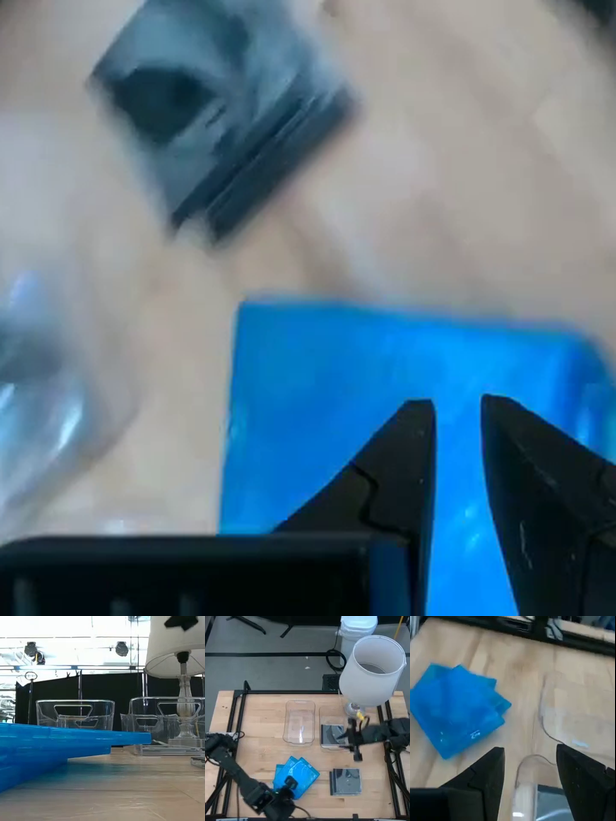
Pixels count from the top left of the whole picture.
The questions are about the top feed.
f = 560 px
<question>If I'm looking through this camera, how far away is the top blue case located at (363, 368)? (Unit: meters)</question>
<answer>0.263 m.</answer>
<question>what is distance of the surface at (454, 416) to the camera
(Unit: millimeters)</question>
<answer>It's roughly 237 mm from the lens.</answer>
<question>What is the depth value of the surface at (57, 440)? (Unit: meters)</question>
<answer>It's 0.451 m away.</answer>
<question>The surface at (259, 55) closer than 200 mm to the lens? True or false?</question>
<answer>false</answer>
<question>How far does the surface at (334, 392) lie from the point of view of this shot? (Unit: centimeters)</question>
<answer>Maybe 27.3 cm.</answer>
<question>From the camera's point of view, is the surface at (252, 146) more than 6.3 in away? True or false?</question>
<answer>true</answer>
